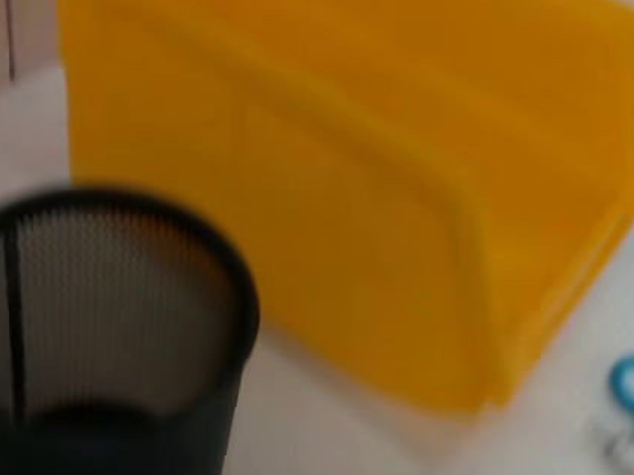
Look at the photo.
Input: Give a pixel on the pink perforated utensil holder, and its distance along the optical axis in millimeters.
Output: Not found
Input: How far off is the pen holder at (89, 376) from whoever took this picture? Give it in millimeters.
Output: 305 mm
